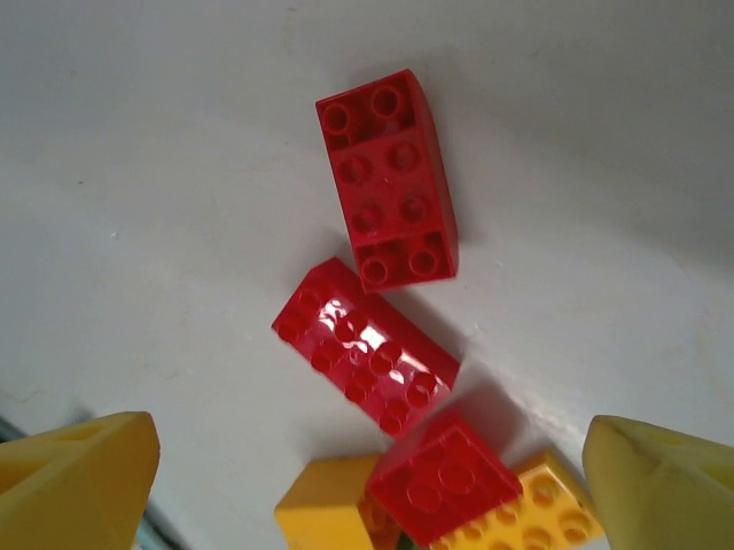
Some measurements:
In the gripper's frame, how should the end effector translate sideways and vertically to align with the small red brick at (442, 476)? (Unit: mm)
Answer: right by 25 mm, down by 60 mm
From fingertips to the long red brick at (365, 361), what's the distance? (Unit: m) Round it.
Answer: 0.06 m
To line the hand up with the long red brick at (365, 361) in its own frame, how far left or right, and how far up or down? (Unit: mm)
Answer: left by 2 mm, down by 25 mm
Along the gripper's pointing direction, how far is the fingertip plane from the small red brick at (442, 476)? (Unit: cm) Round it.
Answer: 4 cm
